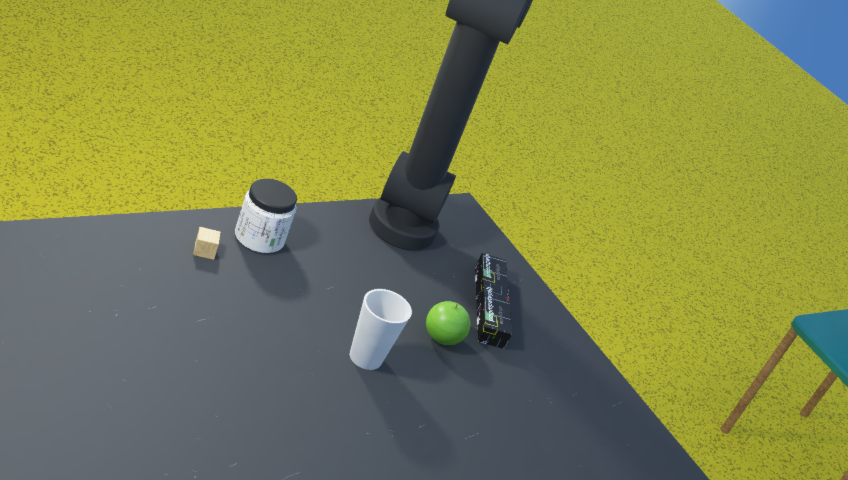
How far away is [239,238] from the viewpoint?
1.85 meters

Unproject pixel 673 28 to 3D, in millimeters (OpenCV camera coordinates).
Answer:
(1351, -1146, 6175)

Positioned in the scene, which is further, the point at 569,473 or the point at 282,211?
the point at 282,211

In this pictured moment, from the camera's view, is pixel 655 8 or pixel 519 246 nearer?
pixel 519 246

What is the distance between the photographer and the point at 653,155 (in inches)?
191.08

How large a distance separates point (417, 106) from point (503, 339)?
271.1 cm

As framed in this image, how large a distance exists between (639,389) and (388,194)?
5.894ft

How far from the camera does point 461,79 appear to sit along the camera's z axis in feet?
5.80

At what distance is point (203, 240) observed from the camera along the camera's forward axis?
178.1 cm

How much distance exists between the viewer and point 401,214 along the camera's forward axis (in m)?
1.99

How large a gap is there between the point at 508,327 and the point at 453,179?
0.28 m

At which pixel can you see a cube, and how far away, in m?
[206, 243], 1.784 m

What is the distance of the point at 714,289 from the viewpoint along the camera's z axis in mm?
4148

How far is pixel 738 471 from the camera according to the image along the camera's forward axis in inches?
132.61

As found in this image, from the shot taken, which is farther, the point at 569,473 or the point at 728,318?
the point at 728,318

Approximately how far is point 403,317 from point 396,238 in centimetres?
30.5

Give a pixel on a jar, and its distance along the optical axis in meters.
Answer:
(266, 216), 1.809 meters

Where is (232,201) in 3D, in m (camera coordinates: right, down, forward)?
(-0.600, -0.121, 3.573)

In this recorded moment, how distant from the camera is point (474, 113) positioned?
4599mm
